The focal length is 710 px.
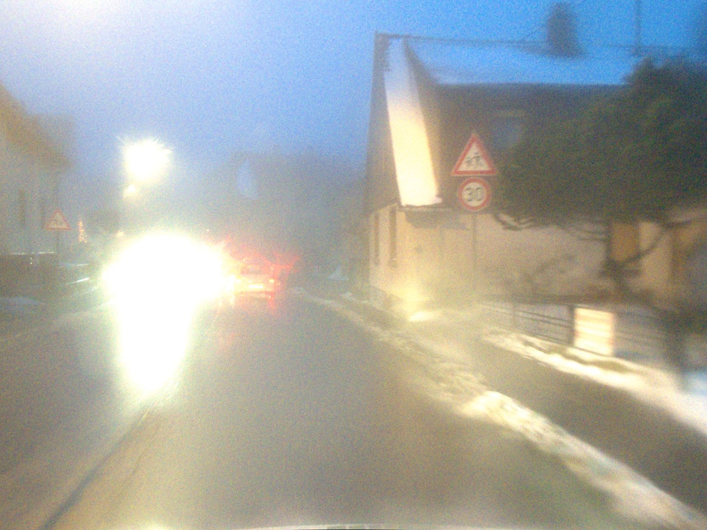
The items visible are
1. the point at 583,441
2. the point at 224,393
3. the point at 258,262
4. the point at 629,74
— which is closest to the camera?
the point at 583,441

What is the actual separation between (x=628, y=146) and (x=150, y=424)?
7.09 meters

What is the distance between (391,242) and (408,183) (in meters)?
2.65

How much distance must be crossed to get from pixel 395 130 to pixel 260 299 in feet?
35.8

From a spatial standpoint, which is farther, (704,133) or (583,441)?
(704,133)

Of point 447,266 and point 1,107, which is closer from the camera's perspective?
point 447,266

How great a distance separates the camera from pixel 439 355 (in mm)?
10637

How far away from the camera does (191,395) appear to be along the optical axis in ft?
26.6

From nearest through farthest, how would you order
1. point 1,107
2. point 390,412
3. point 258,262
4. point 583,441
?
point 583,441 → point 390,412 → point 1,107 → point 258,262

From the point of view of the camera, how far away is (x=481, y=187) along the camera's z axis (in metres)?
13.1

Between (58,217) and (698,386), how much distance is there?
20.4 metres

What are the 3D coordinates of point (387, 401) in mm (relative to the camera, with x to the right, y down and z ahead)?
(364, 1397, 7663)

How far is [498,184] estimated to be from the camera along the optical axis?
13.1 meters

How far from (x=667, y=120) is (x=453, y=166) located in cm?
460

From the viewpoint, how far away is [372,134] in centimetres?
2185

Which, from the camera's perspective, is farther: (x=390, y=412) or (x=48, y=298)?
(x=48, y=298)

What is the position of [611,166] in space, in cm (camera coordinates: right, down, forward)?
(355, -130, 985)

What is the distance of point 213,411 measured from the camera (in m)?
7.21

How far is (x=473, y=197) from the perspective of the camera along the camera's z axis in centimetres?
1320

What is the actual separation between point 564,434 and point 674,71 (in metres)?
6.31

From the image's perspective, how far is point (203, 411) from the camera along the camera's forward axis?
7.29 metres

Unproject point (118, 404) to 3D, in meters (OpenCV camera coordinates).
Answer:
(-2.51, 1.42, 7.61)

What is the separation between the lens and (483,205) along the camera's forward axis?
13.2 m
